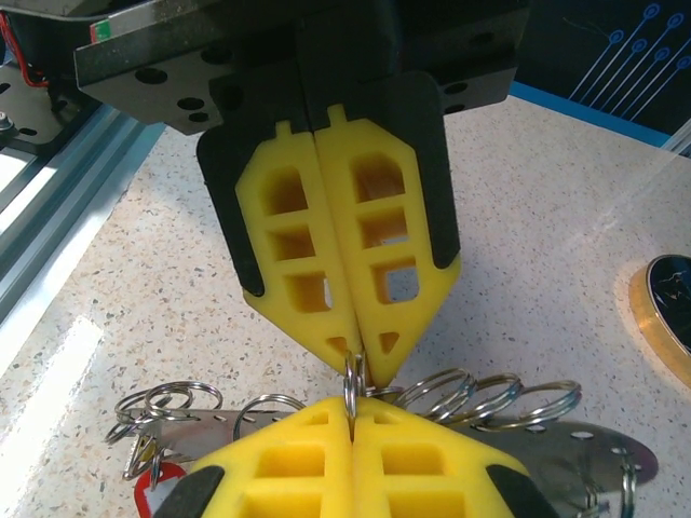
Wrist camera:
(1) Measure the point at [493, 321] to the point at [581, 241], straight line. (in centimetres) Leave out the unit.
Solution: 16.6
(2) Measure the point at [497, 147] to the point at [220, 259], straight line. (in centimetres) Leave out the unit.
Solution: 34.6
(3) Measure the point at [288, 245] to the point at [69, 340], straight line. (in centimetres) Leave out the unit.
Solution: 19.0
